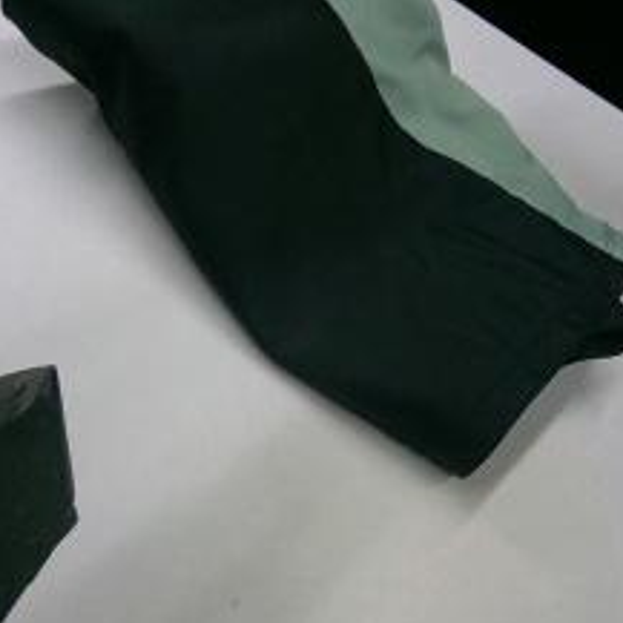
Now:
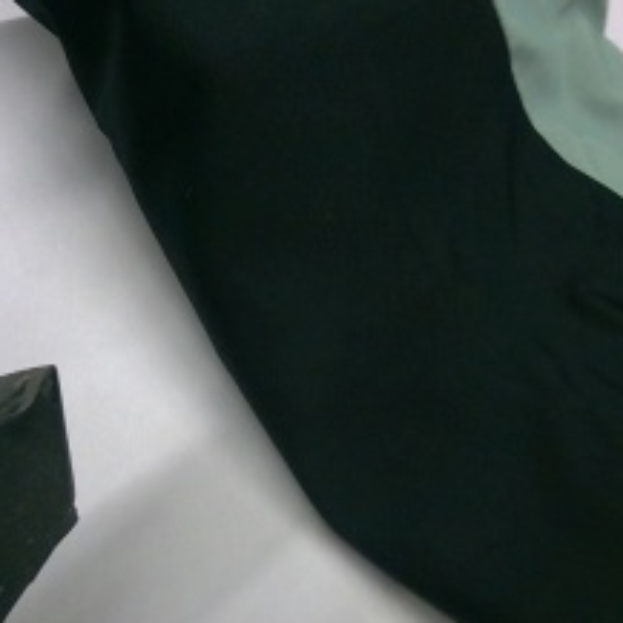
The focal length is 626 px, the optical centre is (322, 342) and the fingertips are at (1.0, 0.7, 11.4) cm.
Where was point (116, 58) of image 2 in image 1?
[125, 86]
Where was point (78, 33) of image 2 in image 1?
[102, 75]
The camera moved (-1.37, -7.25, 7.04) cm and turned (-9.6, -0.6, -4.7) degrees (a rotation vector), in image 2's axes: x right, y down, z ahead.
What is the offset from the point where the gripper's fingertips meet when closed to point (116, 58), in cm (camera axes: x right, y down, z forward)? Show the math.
In image 1: (125, 86)
Lens distortion: small
With the camera's turn undone = (125, 86) rotated by (9.6, 0.6, 4.7) degrees = (143, -63)
Shift in y = -63 − 58 = -121 px
Pixels from centre = -63 − 342 = -405 px
Depth = (focal length × move down − pixels from centre × move ahead) ÷ shift = (626 × (-7.25) − (-405) × 7.04) ÷ (-121) = (-4538.5 − (-2851.2)) ÷ (-121) = -1687.3 ÷ (-121) = 13.9 cm
Right of the camera = (x − centre x) × depth ÷ focal length = (116 − 322) × 13.9 ÷ 626 = -4.6 cm
Down from the camera = (y − centre y) × depth ÷ focal length = (58 − 342) × 13.9 ÷ 626 = -6.3 cm
Offset = (right, down, depth) − fingertips = (-4.6, -6.3, 13.9) − (1.0, 0.7, 11.4) = (-5.6, -7.0, 2.5) cm
Between the fingers? no
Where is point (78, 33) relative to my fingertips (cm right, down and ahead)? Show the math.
In image 1: (102, 75)
Lens distortion: small
With the camera's turn undone = (102, 75) rotated by (9.6, 0.6, 4.7) degrees = (118, -78)
Shift in y = -78 − 33 = -111 px
Pixels from centre = -78 − 342 = -420 px
Depth = (focal length × move down − pixels from centre × move ahead) ÷ shift = (626 × (-7.25) − (-420) × 7.04) ÷ (-111) = (-4538.5 − (-2956.8)) ÷ (-111) = -1581.7 ÷ (-111) = 14.2 cm
Right of the camera = (x − centre x) × depth ÷ focal length = (78 − 322) × 14.2 ÷ 626 = -5.5 cm
Down from the camera = (y − centre y) × depth ÷ focal length = (33 − 342) × 14.2 ÷ 626 = -7.0 cm
Offset = (right, down, depth) − fingertips = (-5.5, -7.0, 14.2) − (1.0, 0.7, 11.4) = (-6.5, -7.7, 2.8) cm
Between the fingers? no
